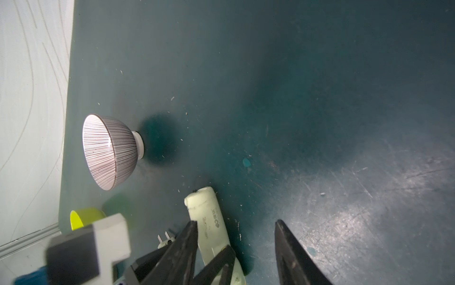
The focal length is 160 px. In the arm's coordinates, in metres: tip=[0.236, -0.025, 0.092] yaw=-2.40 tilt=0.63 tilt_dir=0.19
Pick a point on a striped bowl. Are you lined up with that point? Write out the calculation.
Striped bowl: pixel (112, 144)
Where the gripper would land if lowered vertically: (276, 181)
Gap right in the image ≈ -0.211 m
Gap up in the image ≈ 0.023 m
Image right, in the arm's axes = (cos(yaw), sin(yaw)) = (cos(-2.40), sin(-2.40)) = (-0.737, -0.675)
Image up, in the arm's axes = (-sin(yaw), cos(yaw)) = (0.675, -0.737)
Move = gap right × image right + gap up × image up = -0.211 × (-0.737, -0.675) + 0.023 × (0.675, -0.737) = (0.171, 0.125) m
Target = tip + move = (0.236, -0.025) + (0.171, 0.125) = (0.407, 0.100) m
Length of the move = √(0.171² + 0.125²) = 0.212 m
Lined up (within 0.02 m)? 0.212 ≥ 0.02, so no
